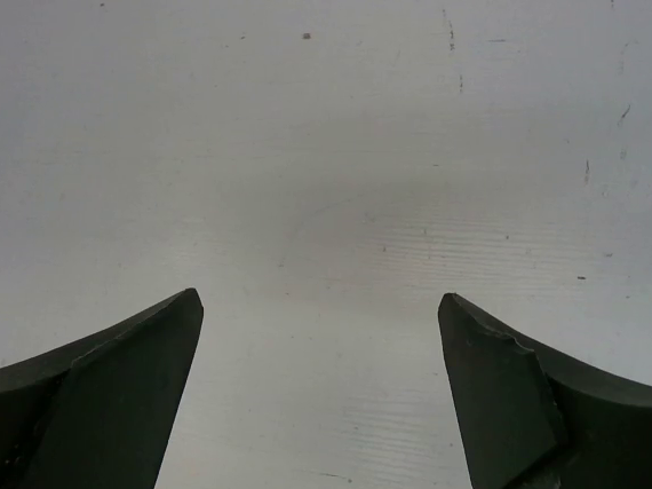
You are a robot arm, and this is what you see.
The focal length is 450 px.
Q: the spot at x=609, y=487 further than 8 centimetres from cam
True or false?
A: false
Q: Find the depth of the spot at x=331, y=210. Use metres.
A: 0.328 metres
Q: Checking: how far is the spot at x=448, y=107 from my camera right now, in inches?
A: 12.4 inches
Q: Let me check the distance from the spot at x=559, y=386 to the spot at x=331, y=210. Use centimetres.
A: 26.2 centimetres
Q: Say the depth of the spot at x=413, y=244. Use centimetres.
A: 30.8 centimetres
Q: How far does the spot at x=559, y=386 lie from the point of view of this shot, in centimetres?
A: 7.3 centimetres
